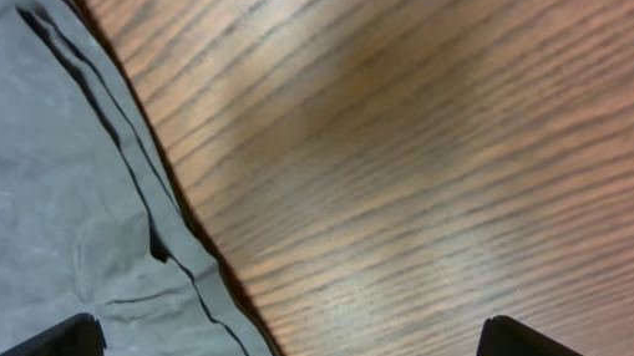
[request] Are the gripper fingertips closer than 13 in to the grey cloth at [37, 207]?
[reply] yes
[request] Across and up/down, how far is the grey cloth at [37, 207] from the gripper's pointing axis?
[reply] left by 5.1 in / down by 0.9 in
